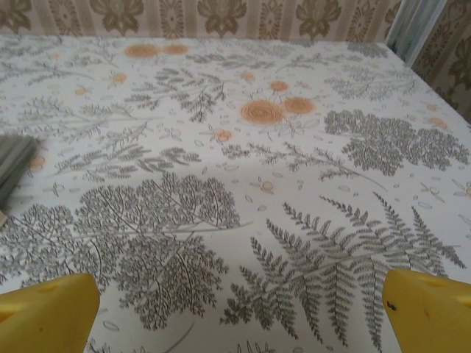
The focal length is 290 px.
Query: How far is the brush near (13, 165) from where the picture was taken (meters)?
Result: The depth is 0.203 meters.
Query: Is the brush near (13, 165) positioned to the left or right of the gripper in this frame?
Result: It's left for the brush near (13, 165).
